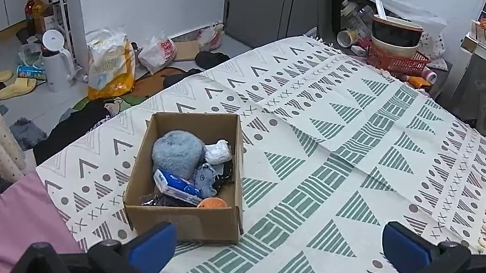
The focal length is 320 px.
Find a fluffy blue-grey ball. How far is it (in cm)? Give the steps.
Location: (178, 150)
Opposite edges: (153, 146), (201, 160)
Span in the image = √((201 − 153)² + (160 − 146)²) = 50 px
Physical span ≈ 8.1 cm
Depth = focal length × physical span ÷ span in the image = 320 × 8.1 ÷ 50 = 51.8 cm
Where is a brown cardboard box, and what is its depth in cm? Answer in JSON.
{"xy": [199, 225], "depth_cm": 39.2}
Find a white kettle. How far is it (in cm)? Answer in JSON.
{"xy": [60, 71], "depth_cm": 120.7}
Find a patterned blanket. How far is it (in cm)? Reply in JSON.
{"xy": [348, 152], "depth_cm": 61.0}
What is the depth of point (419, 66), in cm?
88.8
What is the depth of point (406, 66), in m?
0.87
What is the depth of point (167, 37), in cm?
157.9
